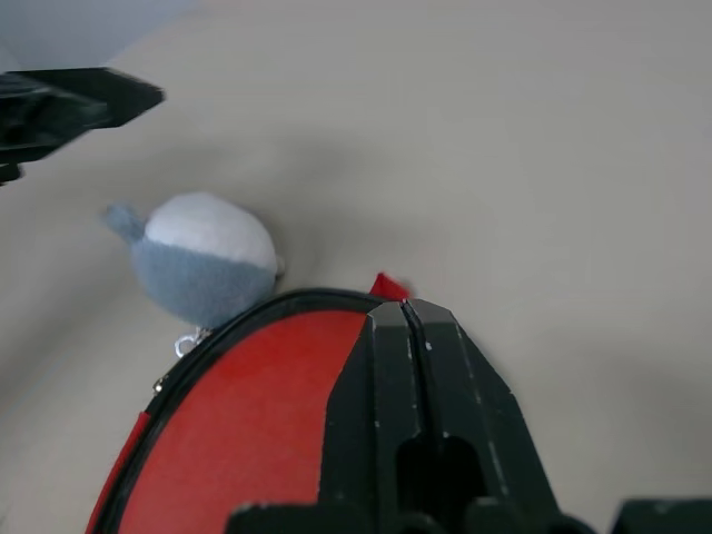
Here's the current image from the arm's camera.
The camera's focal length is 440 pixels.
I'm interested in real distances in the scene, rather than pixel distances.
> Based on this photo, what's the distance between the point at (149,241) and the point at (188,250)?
That's roughly 0.023 metres.
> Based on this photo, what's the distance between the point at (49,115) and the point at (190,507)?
That's roughly 0.171 metres.
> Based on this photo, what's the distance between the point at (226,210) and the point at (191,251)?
That's roughly 0.032 metres.
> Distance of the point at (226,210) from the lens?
I'd estimate 0.248 metres.
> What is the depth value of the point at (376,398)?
The depth is 0.064 metres.
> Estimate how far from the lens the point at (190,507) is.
Depth: 0.184 metres.
